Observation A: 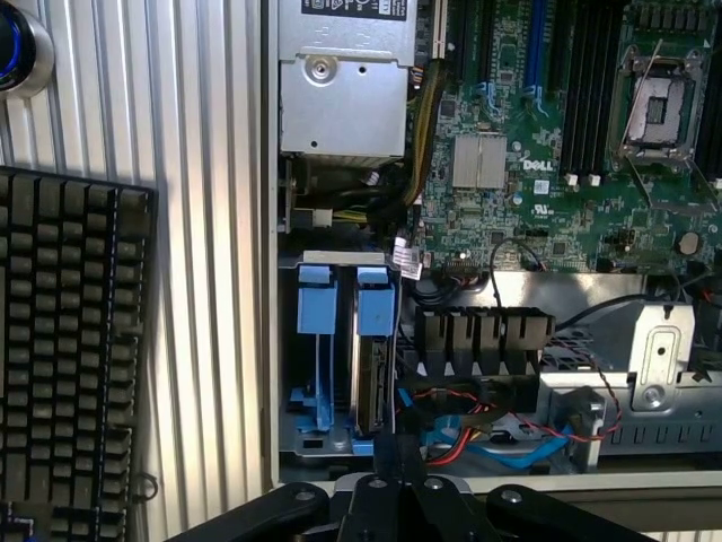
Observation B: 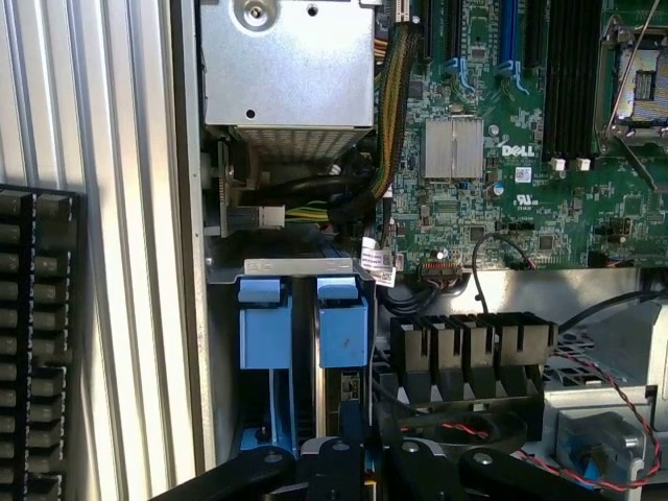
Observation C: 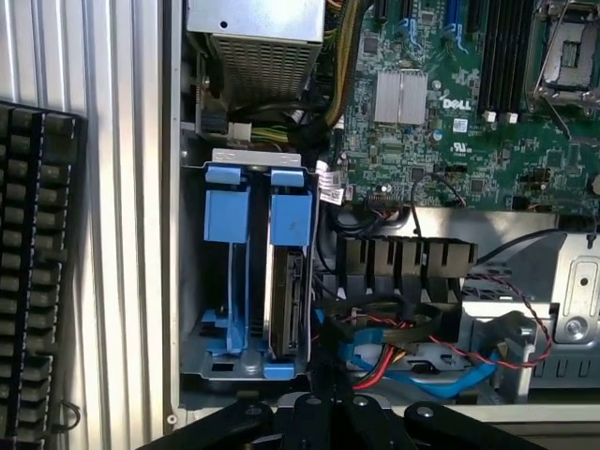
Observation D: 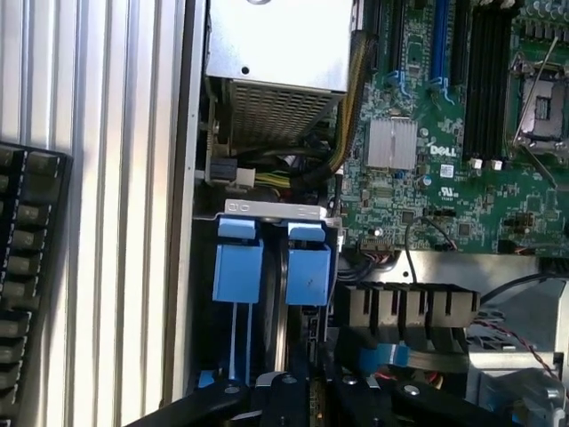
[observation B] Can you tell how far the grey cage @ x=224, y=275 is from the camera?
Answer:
172 millimetres.
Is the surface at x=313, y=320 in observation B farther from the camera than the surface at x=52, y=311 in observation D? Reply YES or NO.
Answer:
NO.
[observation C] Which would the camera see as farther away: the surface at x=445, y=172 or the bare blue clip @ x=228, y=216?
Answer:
The surface at x=445, y=172.
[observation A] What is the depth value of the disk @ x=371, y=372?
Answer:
261 millimetres.
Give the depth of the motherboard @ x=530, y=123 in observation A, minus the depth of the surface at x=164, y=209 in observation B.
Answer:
55 millimetres.
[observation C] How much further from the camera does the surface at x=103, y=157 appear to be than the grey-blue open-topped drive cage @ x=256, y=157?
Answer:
145 millimetres.
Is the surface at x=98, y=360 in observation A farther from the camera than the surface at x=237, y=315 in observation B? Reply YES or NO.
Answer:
YES.
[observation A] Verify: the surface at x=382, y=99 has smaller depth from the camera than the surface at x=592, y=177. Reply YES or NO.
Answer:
YES.
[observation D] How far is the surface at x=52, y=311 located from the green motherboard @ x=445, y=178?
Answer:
364 millimetres.
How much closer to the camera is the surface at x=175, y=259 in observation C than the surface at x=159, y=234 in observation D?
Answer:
133 millimetres.
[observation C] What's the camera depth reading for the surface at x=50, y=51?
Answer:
311 millimetres.
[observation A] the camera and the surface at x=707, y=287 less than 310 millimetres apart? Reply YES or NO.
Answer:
NO.
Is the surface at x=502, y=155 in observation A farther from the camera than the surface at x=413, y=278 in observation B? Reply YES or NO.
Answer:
YES.
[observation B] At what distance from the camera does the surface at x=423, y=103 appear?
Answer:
296 millimetres.
